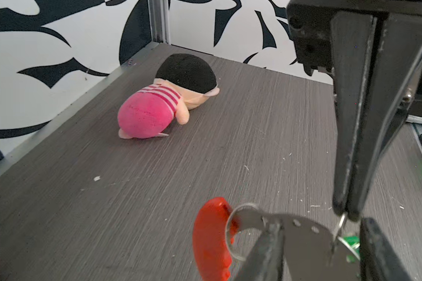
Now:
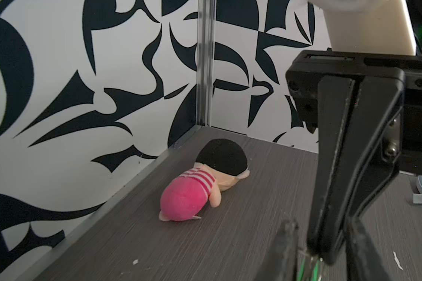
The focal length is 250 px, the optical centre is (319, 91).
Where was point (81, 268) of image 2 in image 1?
[31, 186]
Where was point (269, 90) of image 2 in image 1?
[236, 4]
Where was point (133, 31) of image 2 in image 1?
out of view
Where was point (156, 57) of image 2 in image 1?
out of view
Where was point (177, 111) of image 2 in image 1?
[125, 22]
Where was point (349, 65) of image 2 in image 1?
moved
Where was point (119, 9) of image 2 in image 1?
out of view
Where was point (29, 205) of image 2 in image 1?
out of view
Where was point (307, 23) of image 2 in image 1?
out of view
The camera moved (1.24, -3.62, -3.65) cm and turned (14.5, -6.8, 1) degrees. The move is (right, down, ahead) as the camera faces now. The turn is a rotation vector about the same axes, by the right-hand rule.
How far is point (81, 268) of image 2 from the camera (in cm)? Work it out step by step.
Same point in image 1: (31, 186)
Lens distortion: small, but non-square pixels can throw off triangulation
Depth by eye ≈ 37.8 cm
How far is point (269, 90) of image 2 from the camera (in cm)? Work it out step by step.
Same point in image 1: (236, 4)
Lens distortion: small, but non-square pixels can throw off triangulation
Depth by eye ≈ 78.9 cm
